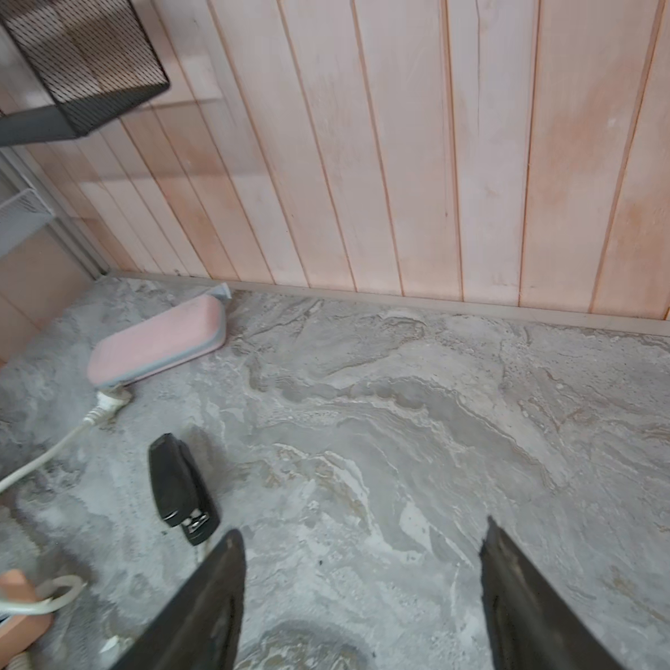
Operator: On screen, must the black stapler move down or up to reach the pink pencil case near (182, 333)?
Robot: up
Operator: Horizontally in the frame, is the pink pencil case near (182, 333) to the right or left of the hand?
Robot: left
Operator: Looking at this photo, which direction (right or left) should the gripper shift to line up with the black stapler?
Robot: left
